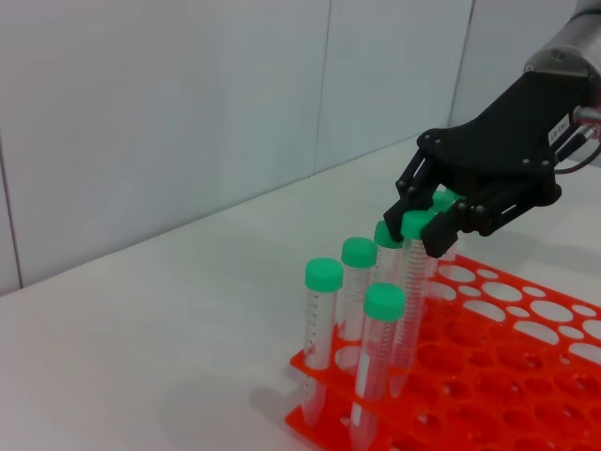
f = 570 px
Would you say the point at (176,53) sits under 120 centimeters away from the camera? Write 1 for yes and 0 for no. Answer: 1
Camera-to-point at (502,353) range? Answer: It's roughly 36.4 centimeters from the lens.
For this image, determine the depth of the point at (461,399). Answer: That's 32.2 centimeters.
How long would a straight line from the point at (559,394) to the point at (502,353) be? Answer: approx 4.1 centimeters
please estimate depth for the point at (162,283) Answer: The point at (162,283) sits about 48.6 centimeters away.
Let me know the depth of the point at (379,116). Answer: I'd estimate 80.9 centimeters.
